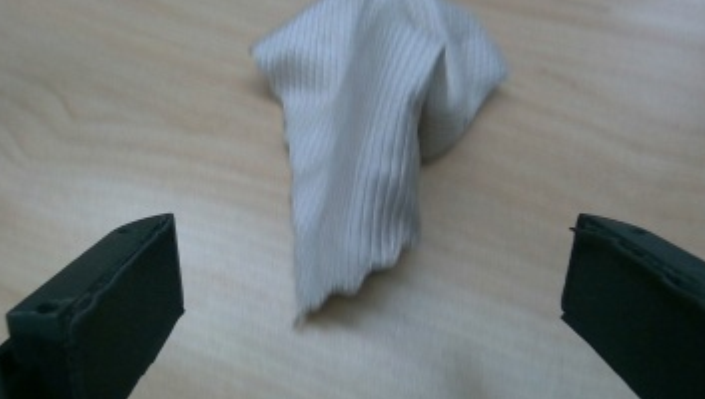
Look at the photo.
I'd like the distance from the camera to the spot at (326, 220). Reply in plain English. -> 15.5cm.
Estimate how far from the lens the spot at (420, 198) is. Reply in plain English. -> 16.6cm from the camera.
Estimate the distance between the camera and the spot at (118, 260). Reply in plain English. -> Its depth is about 7.0cm.
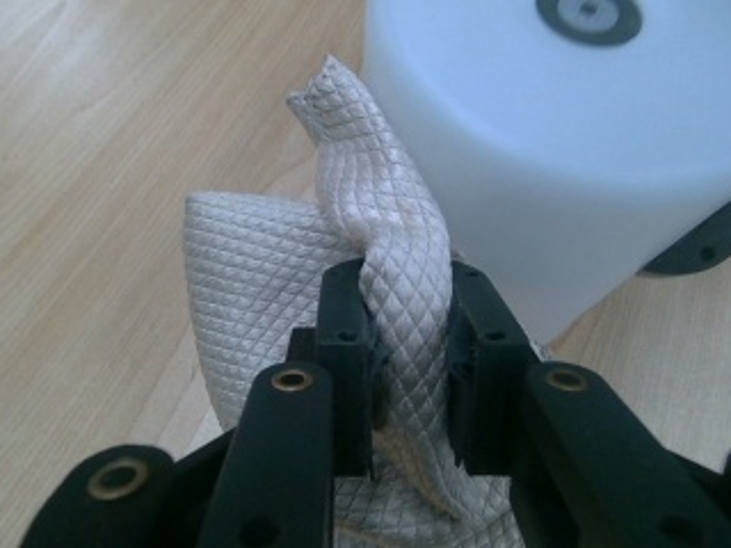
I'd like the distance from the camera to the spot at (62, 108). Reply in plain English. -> 22.6cm.
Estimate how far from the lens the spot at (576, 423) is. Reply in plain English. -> 6.2cm from the camera.
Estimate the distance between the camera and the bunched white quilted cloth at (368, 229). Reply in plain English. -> Its depth is about 9.7cm.
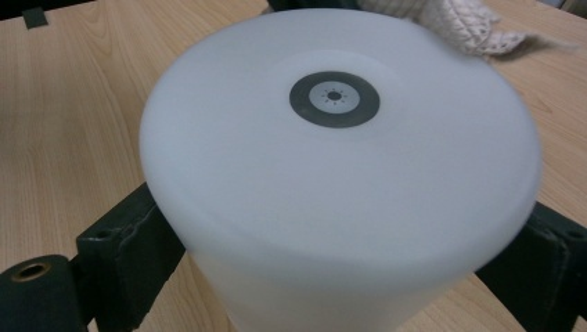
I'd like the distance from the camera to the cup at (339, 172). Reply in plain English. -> 5.7cm.
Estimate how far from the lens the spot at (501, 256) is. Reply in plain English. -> 7.4cm from the camera.
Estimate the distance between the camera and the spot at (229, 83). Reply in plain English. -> Its depth is about 7.0cm.
